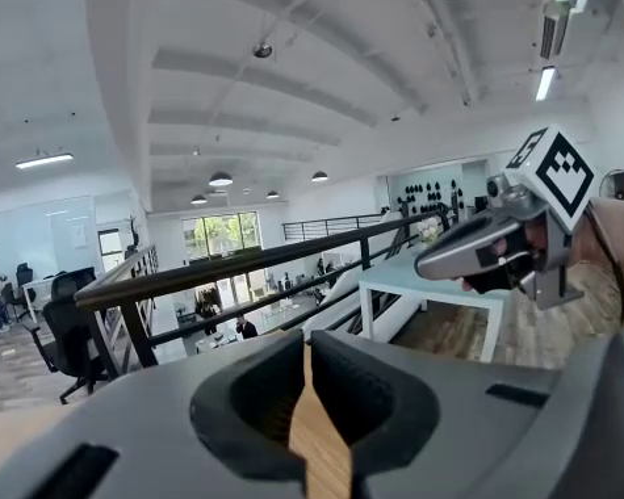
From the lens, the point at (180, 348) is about 5.7 feet away.
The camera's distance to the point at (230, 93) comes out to 10.1 feet.
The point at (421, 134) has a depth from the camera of 15.0 feet.
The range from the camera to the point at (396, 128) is 16.1 feet.
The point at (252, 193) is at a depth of 21.3 feet.
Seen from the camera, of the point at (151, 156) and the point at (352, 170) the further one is the point at (352, 170).
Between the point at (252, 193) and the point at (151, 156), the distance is 11.1 feet.
